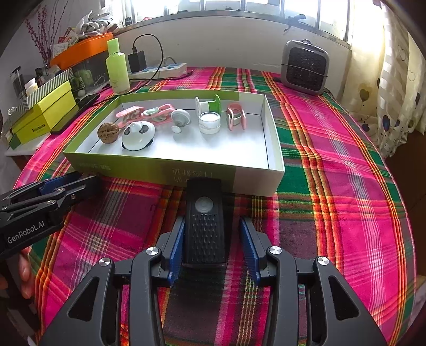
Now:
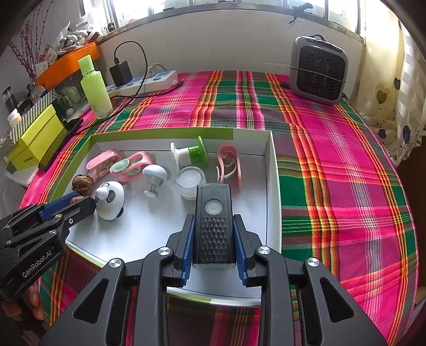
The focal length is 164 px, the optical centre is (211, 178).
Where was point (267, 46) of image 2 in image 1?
[264, 49]
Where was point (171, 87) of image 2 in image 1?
[182, 75]
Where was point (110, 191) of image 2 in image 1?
[144, 125]
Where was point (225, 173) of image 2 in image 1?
[234, 117]
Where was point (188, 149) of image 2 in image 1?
[208, 102]
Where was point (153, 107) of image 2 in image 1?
[170, 86]
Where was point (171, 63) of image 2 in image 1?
[180, 58]
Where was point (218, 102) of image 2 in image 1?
[223, 86]
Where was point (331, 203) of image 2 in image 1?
[314, 146]
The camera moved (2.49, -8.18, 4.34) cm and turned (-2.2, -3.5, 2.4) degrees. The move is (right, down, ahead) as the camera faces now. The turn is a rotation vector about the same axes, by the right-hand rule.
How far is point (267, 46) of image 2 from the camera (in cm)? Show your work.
Same point in image 1: (264, 49)
Lens distortion: too large to triangulate
Depth ~ 35.2 cm
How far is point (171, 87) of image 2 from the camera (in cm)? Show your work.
Same point in image 1: (182, 75)
Lens distortion: too large to triangulate
Depth ~ 33.3 cm
